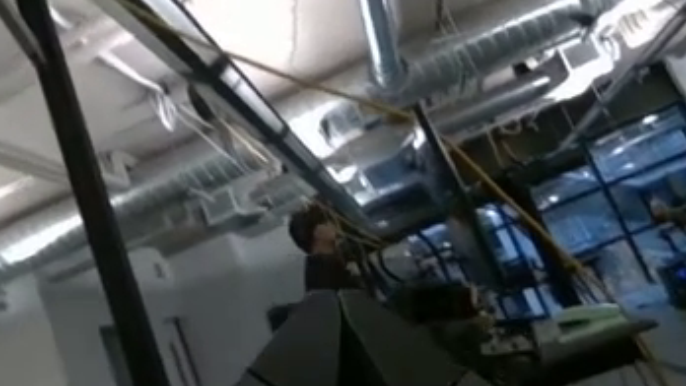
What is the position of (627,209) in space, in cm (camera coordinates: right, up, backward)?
(248.8, -15.2, -586.3)

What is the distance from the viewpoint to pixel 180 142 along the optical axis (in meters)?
5.119

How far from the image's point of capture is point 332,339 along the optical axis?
8.3cm

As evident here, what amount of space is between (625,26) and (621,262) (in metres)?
2.001

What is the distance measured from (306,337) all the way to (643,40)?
6.108 meters

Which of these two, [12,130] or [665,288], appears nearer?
[12,130]

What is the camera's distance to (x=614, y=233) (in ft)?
19.209

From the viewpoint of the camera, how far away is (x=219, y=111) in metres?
3.318

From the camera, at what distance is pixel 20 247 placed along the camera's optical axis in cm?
493.1

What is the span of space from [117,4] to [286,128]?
75.90 inches

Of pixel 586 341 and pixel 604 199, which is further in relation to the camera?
pixel 604 199

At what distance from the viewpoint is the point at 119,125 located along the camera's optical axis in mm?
4480

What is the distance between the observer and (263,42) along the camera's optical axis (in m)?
4.143

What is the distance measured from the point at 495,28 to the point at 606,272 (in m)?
2.441

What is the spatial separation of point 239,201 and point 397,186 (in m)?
1.432

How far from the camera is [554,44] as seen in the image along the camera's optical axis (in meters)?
5.118

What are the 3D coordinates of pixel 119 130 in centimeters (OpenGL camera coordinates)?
(-165.1, 45.6, -456.9)

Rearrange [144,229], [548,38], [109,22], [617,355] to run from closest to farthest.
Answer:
[617,355], [109,22], [548,38], [144,229]

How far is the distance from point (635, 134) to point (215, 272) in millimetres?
3952

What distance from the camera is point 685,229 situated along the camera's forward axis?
5.664 metres

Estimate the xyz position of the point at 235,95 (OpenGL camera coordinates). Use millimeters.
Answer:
(-534, 477, -3107)

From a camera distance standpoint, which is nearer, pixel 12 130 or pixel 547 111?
pixel 12 130

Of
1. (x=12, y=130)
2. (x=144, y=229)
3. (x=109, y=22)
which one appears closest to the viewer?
(x=109, y=22)
